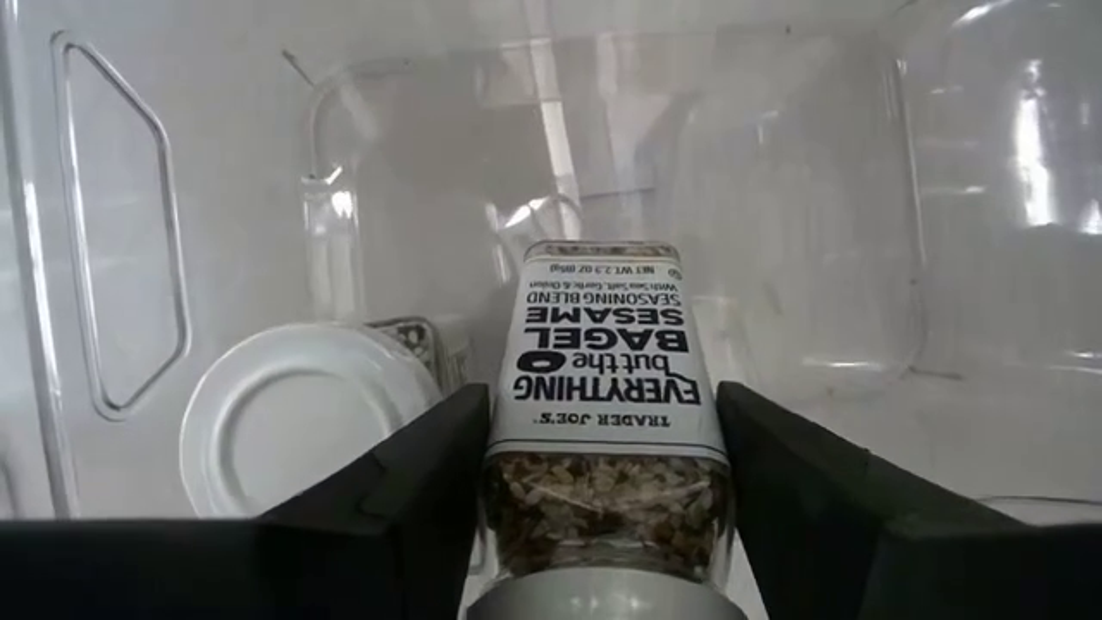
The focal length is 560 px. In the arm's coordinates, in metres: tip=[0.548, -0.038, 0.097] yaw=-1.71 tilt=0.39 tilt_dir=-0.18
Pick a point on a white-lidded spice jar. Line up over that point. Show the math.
White-lidded spice jar: pixel (603, 345)
Going straight down, the gripper lands at: (606, 412)
Offset right in the image ≈ -0.001 m
Offset up in the image ≈ 0.013 m
Image right, in the arm's axes = (cos(yaw), sin(yaw)) = (cos(-1.71), sin(-1.71)) = (-0.139, -0.990)
Image up, in the arm's axes = (-sin(yaw), cos(yaw)) = (0.990, -0.139)
Move = offset right × image right + offset up × image up = -0.001 × (-0.139, -0.990) + 0.013 × (0.990, -0.139) = (0.013, -0.001) m
Goal = tip + move = (0.548, -0.038) + (0.013, -0.001) = (0.561, -0.039) m
Length of the move = √(0.013² + (-0.001)²) = 0.013 m
Lined up before the move (within 0.02 m)? 0.013 < 0.02, so yes
